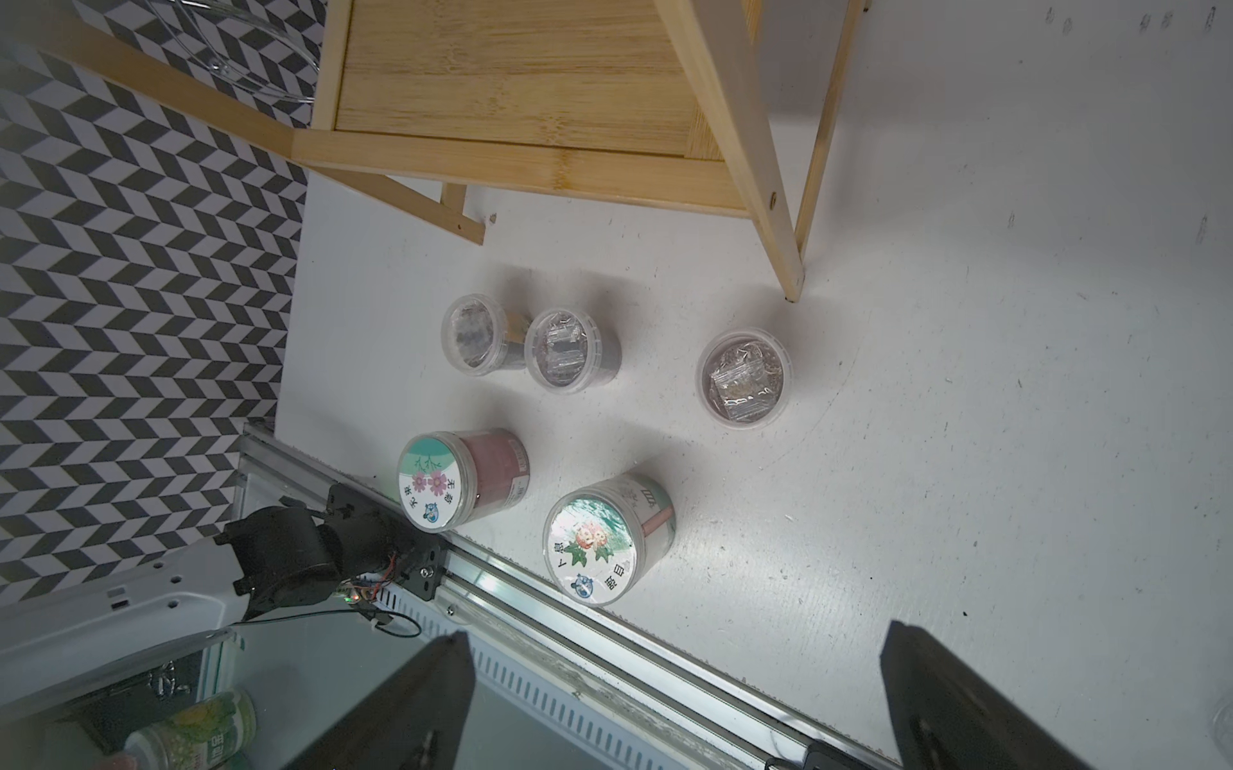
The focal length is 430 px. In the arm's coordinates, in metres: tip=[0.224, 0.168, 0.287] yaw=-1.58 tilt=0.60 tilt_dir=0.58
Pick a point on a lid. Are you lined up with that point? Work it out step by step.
Lid: pixel (593, 543)
Going straight down, the gripper lands at: (774, 477)
Error right in the picture ≈ -0.122 m
Error up in the picture ≈ -0.042 m
Picture right, in the arm's axes = (cos(yaw), sin(yaw)) = (cos(-1.58), sin(-1.58)) = (-0.009, -1.000)
Picture up, in the arm's axes = (-sin(yaw), cos(yaw)) = (1.000, -0.009)
Move = error right × picture right + error up × picture up = -0.122 × (-0.009, -1.000) + (-0.042) × (1.000, -0.009) = (-0.041, 0.122) m
Goal = tip + move = (0.224, 0.168) + (-0.041, 0.122) = (0.183, 0.290) m
Distance to move = √((-0.041)² + 0.122²) = 0.129 m
Lined up (within 0.02 m)? 0.129 ≥ 0.02, so no
